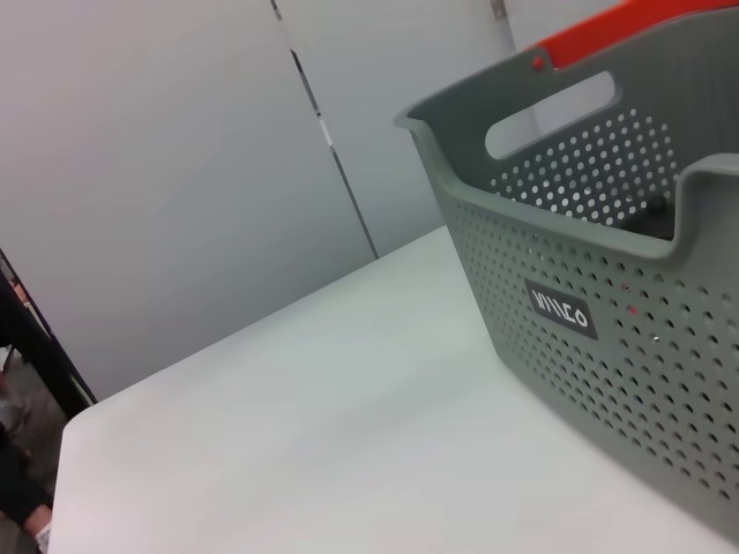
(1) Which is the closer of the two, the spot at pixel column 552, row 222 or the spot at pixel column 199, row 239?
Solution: The spot at pixel column 552, row 222.
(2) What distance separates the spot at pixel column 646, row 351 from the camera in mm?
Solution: 289 mm.
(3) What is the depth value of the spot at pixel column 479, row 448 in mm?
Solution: 428 mm.
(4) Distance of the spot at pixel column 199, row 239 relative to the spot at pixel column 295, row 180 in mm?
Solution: 131 mm.
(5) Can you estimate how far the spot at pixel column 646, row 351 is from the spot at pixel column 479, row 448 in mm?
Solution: 164 mm.
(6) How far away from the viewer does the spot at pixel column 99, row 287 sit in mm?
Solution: 814 mm.
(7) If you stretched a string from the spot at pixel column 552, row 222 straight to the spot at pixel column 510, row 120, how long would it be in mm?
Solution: 569 mm.
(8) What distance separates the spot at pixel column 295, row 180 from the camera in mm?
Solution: 820 mm.
